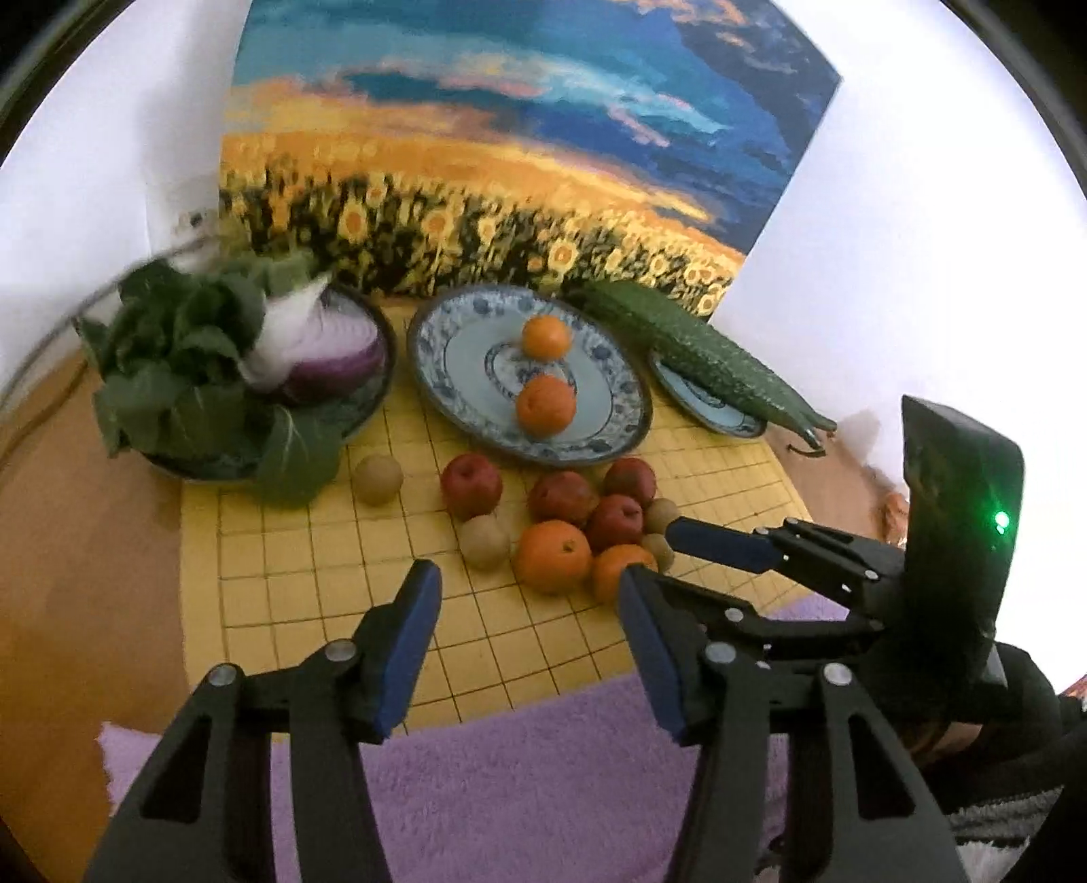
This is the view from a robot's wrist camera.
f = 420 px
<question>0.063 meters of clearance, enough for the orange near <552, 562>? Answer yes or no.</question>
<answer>Yes</answer>
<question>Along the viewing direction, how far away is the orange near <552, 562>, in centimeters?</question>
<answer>About 18.4 centimeters</answer>
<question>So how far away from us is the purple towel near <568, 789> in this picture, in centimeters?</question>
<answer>About 13.9 centimeters</answer>
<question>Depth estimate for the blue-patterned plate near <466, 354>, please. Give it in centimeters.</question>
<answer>About 27.6 centimeters</answer>
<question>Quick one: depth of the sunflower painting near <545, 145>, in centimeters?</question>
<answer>About 23.8 centimeters</answer>
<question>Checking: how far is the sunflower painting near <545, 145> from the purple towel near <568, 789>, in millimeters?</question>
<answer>About 386 millimeters</answer>
